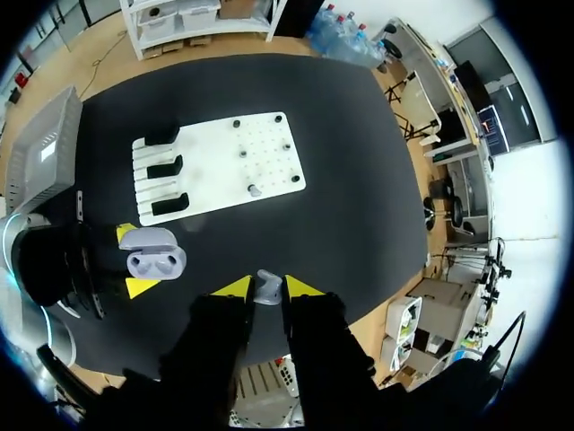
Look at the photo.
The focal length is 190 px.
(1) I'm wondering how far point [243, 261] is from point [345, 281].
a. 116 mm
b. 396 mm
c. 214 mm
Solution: c
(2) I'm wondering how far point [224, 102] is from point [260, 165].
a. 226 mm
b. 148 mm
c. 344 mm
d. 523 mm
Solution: b
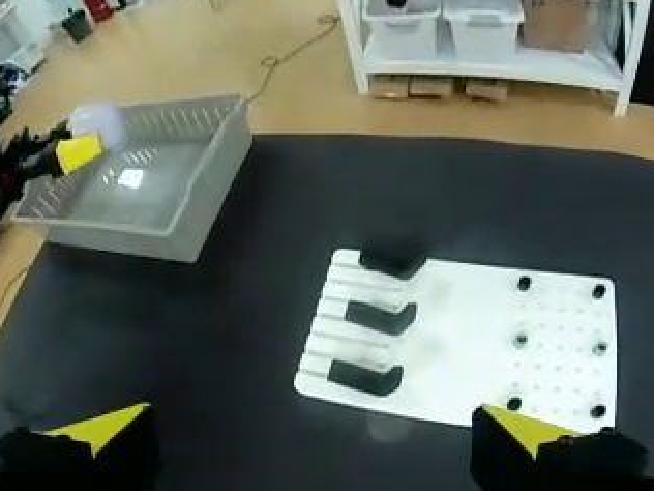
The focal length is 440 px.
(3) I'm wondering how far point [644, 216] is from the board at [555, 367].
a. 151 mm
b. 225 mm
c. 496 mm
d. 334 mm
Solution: b
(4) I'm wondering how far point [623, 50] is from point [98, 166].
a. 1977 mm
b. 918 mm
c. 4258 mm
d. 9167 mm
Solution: a
